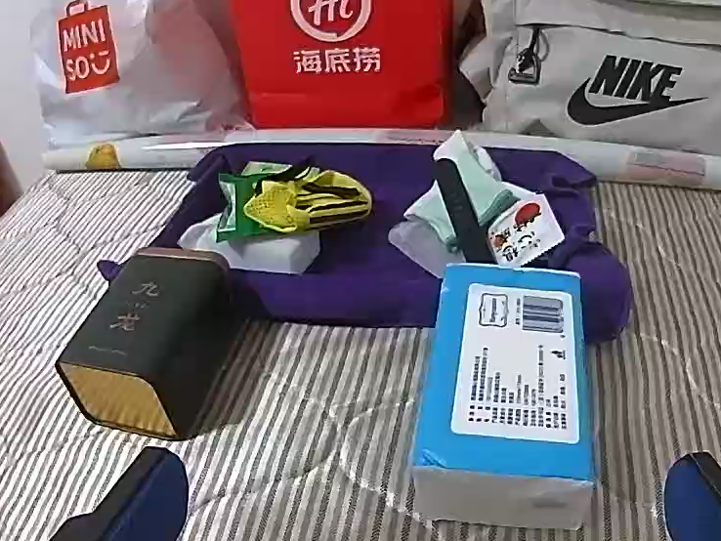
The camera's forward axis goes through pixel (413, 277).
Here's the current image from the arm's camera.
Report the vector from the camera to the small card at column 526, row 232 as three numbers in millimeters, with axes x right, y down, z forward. (75, -41, 454)
